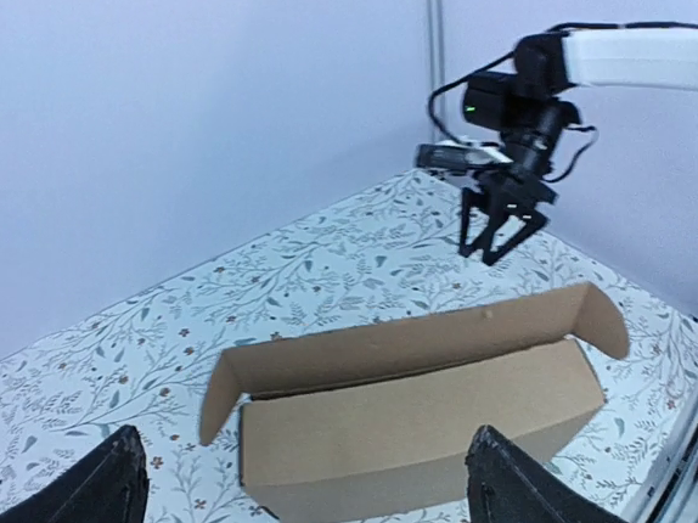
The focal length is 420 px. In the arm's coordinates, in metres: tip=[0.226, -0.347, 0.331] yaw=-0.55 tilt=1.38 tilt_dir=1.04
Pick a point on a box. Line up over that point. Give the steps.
Box: pixel (361, 419)
Where the gripper would land: below the image
Error right in the image ≈ 0.021 m
Error up in the image ≈ 0.092 m
Image right, in the arm's axes = (cos(yaw), sin(yaw)) = (cos(-0.55), sin(-0.55)) = (0.853, -0.523)
Image up, in the arm's axes = (-sin(yaw), cos(yaw)) = (0.523, 0.853)
Move = error right * image right + error up * image up = 0.021 * (0.853, -0.523) + 0.092 * (0.523, 0.853) = (0.066, 0.067) m
New position = tip + move = (0.226, -0.347) + (0.066, 0.067) = (0.292, -0.280) m
Distance to move = sqrt(0.066^2 + 0.067^2) = 0.094 m
Lined up already (within 0.02 m)? 0.094 >= 0.02, so no
